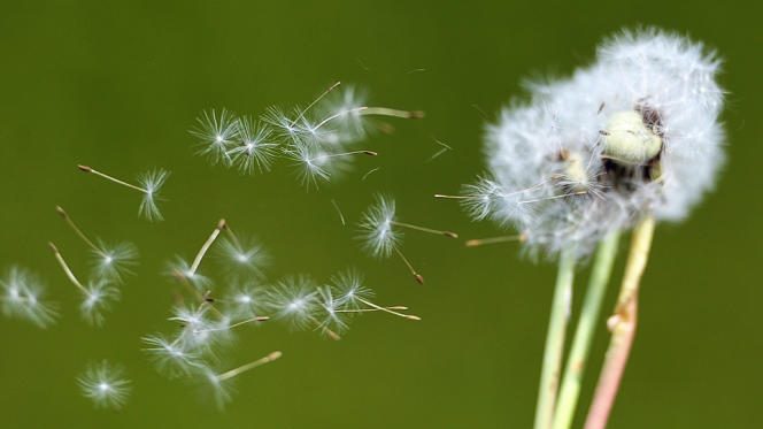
Prompt: what depth is the dandelion seed near 387,232 at
Reply in plain English.
Response: Looking through the camera, the dandelion seed near 387,232 is about 208 millimeters away.

Prompt: Guess how far the point at 617,143 is from the lens. Reply in plain English.
Response: The point at 617,143 has a depth from the camera of 203 millimeters.

Prompt: From this vantage point, how far off is the point at 685,197? Reply in plain English.
Response: The z-distance from the camera to the point at 685,197 is 224 millimeters.

Prompt: Is the point at 316,308 nearer than 420 millimeters to the camera or not? Write 1 for yes and 0 for no.
Response: 1

Prompt: Where along the depth axis is the point at 575,110, counting from the camera? Reply in plain English.
Response: Along the camera's viewing axis, the point at 575,110 is 221 millimeters out.

Prompt: Tell me the distance between the dandelion seed near 387,232 and the point at 685,197. Reply in plain English.
Response: The 3D distance between the dandelion seed near 387,232 and the point at 685,197 comes to 54 millimeters.

